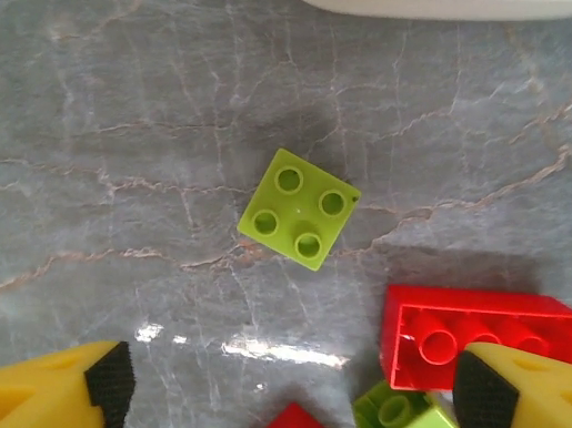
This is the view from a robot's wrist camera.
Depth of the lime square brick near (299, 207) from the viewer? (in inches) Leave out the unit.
5.7
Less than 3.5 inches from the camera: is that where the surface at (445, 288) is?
No
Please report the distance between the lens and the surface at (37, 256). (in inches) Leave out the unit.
6.7
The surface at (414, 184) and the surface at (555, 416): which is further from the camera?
surface at (414, 184)
